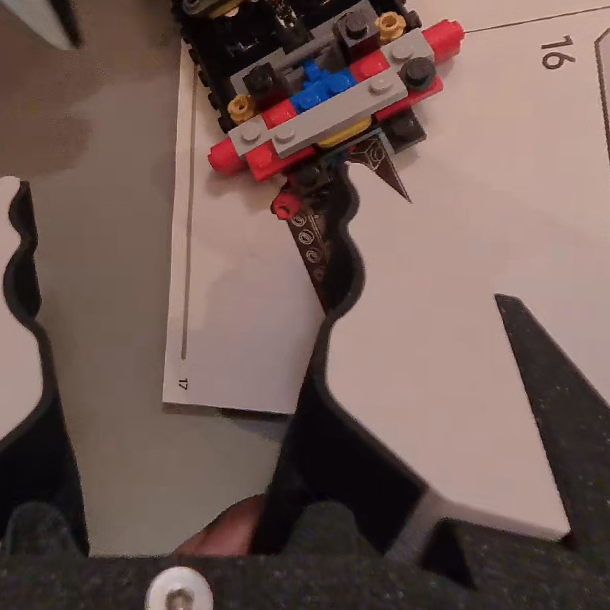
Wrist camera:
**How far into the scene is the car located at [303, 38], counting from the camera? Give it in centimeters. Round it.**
Approx. 14 centimeters

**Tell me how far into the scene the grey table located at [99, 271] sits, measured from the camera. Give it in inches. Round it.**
Approx. 6 inches

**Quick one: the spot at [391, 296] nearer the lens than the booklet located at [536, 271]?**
Yes

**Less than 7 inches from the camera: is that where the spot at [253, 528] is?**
Yes

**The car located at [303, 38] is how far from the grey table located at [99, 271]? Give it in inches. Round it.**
Approx. 4 inches

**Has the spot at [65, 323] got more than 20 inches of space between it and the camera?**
No

